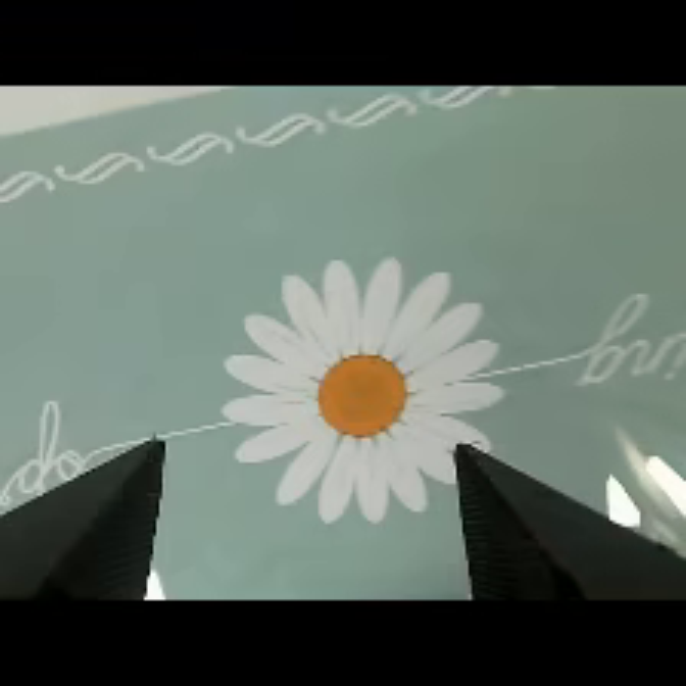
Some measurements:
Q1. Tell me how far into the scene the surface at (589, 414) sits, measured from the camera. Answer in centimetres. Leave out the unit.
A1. 32.2

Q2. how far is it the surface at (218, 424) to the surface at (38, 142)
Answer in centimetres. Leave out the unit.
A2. 13.2

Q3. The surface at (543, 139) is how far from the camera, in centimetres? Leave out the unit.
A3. 28.0

